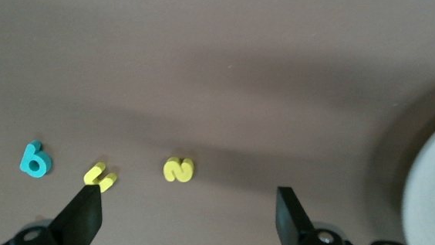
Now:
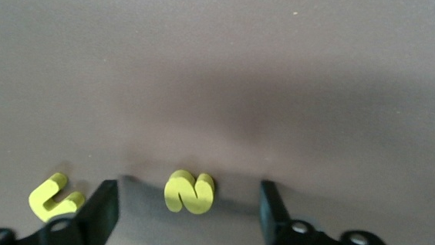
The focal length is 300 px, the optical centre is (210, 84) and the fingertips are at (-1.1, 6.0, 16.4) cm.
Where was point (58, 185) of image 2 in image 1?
[101, 169]
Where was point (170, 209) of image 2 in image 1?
[168, 180]
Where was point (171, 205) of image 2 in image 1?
[168, 177]
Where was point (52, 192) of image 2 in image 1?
[98, 174]
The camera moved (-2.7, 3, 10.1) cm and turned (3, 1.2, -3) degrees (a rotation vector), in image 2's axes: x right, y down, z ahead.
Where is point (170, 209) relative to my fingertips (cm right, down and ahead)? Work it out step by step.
Same point in image 1: (168, 180)
Lens distortion: small, but the shift is too small to rely on once the turn is undone
Estimated depth ≈ 15.2 cm
Right of the camera = (x - centre x) · depth / focal length = (170 - 210) · 15.2 / 300 = -2.0 cm
Down from the camera = (y - centre y) · depth / focal length = (209 - 84) · 15.2 / 300 = 6.3 cm
From the fingertips = (right, down, depth) - fingertips = (-2.0, 6.3, 15.2) - (-1.1, 6.0, 16.4) = (-0.9, 0.3, -1.2) cm
Would the fingertips close on that exact spot? yes
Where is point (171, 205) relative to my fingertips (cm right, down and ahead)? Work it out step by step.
Same point in image 1: (168, 177)
Lens distortion: small
Corrected for the turn = (168, 177) rotated by (-3, -1.2, 3) degrees = (155, 192)
Shift in x = 155 - 171 = -16 px
Pixels from centre = 155 - 210 = -55 px
Depth = (focal length · move right - pixels from centre · move ahead) / shift = (300 · (-2.7) - (-55) · 10.1) / (-16) = (-810 - (-555.5)) / (-16) = -254.5 / (-16) = 15.9 cm
Right of the camera = (x - centre x) · depth / focal length = (171 - 210) · 15.9 / 300 = -2.1 cm
Down from the camera = (y - centre y) · depth / focal length = (205 - 84) · 15.9 / 300 = 6.4 cm
From the fingertips = (right, down, depth) - fingertips = (-2.1, 6.4, 15.9) - (-1.1, 6.0, 16.4) = (-1.0, 0.4, -0.5) cm
Would the fingertips close on that exact spot? yes
